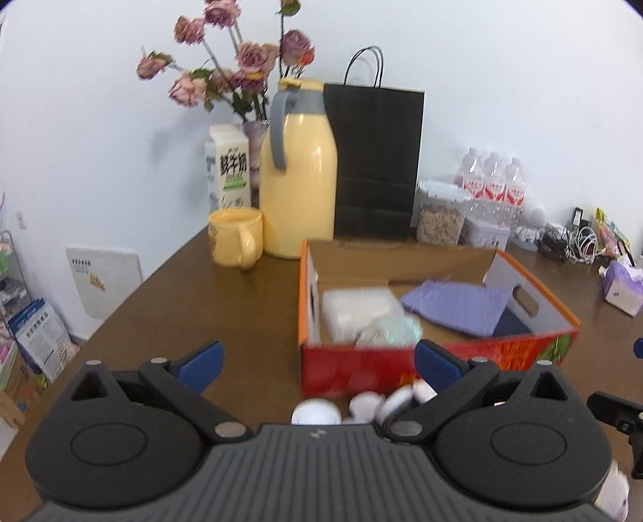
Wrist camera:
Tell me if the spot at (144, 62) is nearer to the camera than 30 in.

Yes.

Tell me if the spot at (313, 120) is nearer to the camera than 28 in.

Yes.

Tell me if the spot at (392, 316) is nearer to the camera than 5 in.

No.

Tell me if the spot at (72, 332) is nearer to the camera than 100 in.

Yes.

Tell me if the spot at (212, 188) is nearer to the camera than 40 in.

Yes.

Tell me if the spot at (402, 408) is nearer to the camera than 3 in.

No.

